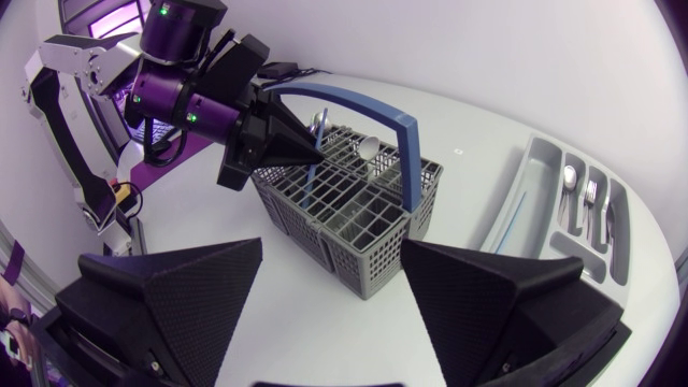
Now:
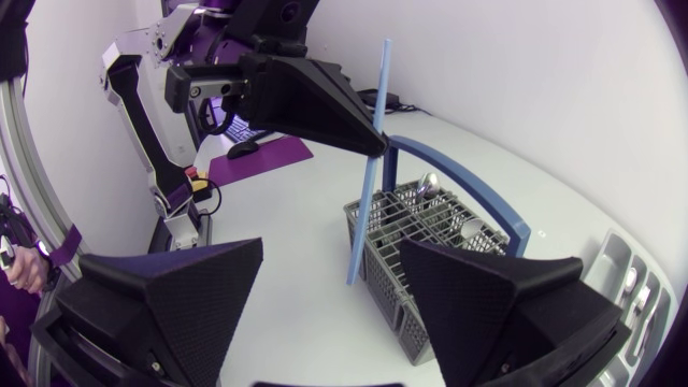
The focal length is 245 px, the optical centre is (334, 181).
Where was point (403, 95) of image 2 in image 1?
[301, 61]
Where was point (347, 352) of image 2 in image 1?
[294, 305]
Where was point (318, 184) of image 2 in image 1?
hidden
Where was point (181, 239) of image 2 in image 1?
[117, 248]
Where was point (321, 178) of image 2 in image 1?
hidden
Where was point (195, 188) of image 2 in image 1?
[119, 197]
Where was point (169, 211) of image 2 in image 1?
[99, 223]
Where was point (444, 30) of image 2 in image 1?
out of view
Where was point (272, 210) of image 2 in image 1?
[192, 197]
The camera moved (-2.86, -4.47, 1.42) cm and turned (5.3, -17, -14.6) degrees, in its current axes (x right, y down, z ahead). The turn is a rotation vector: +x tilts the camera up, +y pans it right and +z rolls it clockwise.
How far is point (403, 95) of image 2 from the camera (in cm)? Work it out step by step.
In image 1: (301, 61)
Lens distortion: too large to triangulate
Estimated depth ~ 111.4 cm
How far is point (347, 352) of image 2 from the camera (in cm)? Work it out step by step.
In image 1: (294, 305)
Lens distortion: too large to triangulate
Estimated depth ~ 26.2 cm
